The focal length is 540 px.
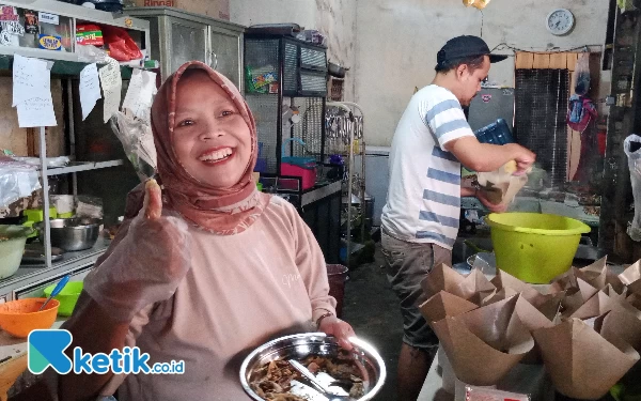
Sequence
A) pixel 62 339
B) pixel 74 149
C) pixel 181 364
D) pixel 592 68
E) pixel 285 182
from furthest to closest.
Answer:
pixel 592 68
pixel 285 182
pixel 74 149
pixel 181 364
pixel 62 339

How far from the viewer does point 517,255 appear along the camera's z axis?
215 centimetres

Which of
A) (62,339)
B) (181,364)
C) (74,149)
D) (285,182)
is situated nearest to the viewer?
(62,339)

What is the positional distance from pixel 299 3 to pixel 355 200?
247 centimetres

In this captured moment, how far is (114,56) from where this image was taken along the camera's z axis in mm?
3406

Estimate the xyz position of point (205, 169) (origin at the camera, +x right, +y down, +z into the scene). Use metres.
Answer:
(-0.30, -0.08, 1.39)

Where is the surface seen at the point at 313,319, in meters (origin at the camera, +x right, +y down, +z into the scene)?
(-0.02, 0.35, 1.58)

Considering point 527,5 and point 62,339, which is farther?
point 527,5

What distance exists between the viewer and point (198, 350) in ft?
4.44

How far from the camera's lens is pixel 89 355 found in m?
1.10

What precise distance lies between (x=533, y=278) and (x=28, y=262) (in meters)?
2.47

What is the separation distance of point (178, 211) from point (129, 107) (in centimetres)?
226

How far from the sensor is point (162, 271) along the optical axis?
0.96 m

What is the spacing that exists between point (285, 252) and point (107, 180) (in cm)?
261

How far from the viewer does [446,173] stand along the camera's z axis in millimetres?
2736

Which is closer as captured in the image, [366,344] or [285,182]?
[366,344]

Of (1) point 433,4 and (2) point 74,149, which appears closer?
(2) point 74,149

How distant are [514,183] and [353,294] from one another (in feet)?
9.73

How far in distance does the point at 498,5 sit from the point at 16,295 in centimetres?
723

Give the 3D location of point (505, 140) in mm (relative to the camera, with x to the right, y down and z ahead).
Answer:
(1617, -522, 4695)

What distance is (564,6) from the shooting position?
7461 millimetres

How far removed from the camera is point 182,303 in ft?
4.40

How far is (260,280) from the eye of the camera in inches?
56.9
